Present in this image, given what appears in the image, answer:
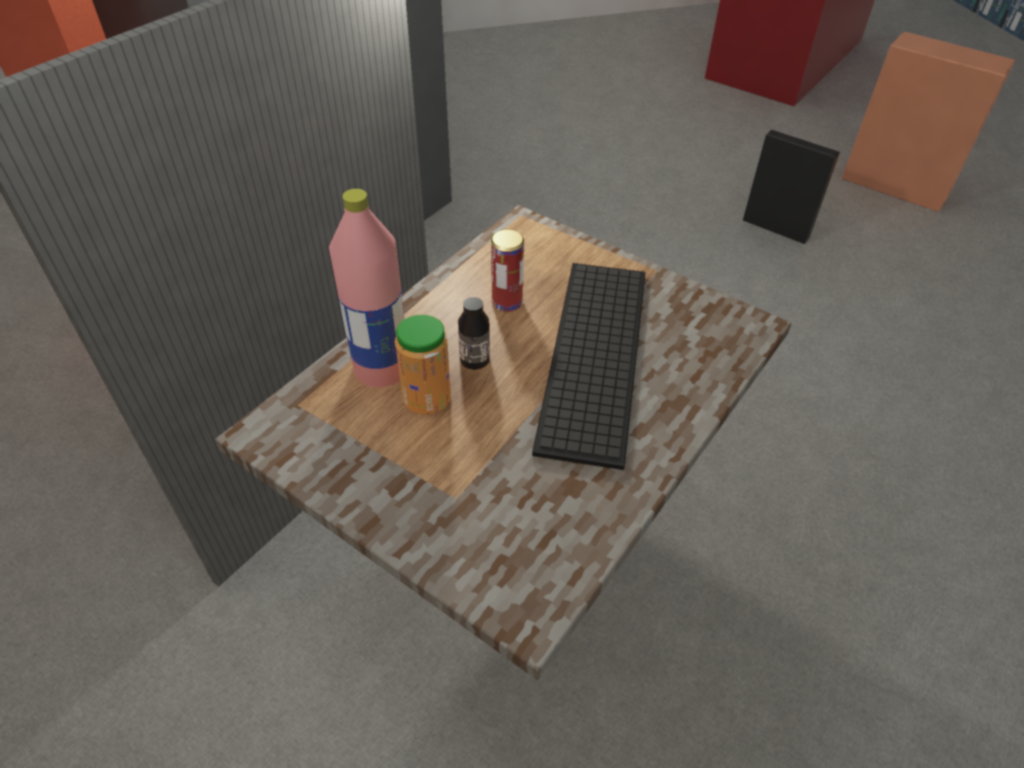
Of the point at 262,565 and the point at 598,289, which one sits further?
the point at 262,565

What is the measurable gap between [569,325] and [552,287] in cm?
11.9

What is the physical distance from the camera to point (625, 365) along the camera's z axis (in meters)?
1.195

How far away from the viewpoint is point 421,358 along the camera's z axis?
105.1 cm

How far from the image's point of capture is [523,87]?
133.11 inches

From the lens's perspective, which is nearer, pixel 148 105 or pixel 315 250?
pixel 148 105

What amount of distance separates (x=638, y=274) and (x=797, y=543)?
0.867m

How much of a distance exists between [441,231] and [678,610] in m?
1.520

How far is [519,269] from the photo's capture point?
48.85 inches

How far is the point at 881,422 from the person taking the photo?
6.837 feet

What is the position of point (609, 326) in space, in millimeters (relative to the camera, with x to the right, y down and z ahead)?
(158, -93, 1257)

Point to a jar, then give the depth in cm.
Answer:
(423, 363), 105.9 cm

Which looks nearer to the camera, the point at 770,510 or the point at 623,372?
the point at 623,372

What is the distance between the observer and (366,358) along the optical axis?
3.729 feet

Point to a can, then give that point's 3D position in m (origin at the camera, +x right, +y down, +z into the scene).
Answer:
[507, 270], at (-0.007, -0.181, 1.232)

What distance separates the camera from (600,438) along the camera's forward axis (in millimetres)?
1095

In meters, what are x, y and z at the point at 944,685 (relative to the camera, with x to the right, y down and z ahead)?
(0.892, 0.622, 1.596)

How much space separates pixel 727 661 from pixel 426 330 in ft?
3.403

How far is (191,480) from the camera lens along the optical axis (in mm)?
1503
